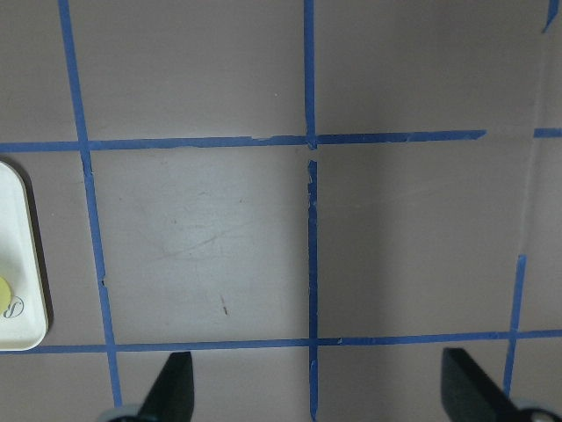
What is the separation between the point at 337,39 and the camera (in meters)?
0.408

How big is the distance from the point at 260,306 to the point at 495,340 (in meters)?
0.288

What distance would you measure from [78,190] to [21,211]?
0.218ft

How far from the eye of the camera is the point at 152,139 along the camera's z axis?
429 millimetres

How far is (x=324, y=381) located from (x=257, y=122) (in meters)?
0.321

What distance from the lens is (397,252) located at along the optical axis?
0.463 m

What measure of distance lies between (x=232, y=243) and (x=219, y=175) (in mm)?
78

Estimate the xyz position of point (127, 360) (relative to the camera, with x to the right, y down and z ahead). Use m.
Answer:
(-0.188, 0.178, 0.491)

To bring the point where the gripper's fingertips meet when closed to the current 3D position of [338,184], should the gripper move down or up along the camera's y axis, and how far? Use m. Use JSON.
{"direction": "up", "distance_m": 0.088}

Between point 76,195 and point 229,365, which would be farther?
point 229,365

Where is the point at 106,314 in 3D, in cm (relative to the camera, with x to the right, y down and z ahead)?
(-20.6, 11.9, 47.6)

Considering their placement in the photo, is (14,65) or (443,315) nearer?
(14,65)

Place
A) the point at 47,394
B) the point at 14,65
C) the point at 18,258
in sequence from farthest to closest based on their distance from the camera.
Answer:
the point at 47,394 → the point at 18,258 → the point at 14,65

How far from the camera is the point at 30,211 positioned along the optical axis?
1.458ft

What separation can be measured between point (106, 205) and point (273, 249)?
0.189m

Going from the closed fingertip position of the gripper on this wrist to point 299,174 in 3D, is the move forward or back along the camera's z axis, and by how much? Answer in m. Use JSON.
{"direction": "forward", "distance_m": 0.280}

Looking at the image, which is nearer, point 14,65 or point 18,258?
point 14,65

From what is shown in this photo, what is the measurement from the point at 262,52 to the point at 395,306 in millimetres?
319

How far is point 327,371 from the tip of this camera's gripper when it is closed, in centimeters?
36.7

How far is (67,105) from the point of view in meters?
0.419

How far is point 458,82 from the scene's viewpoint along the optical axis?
1.378 feet

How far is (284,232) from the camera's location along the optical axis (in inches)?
17.94

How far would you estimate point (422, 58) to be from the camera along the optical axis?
0.414 metres

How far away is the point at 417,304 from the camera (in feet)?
1.572

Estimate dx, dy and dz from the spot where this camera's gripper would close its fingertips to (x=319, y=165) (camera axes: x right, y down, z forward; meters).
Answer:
(0.026, -0.108, 0.278)

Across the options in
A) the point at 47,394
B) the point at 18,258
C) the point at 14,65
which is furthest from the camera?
the point at 47,394

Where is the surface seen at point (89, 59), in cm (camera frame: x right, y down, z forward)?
(-19.5, -15.4, 40.9)
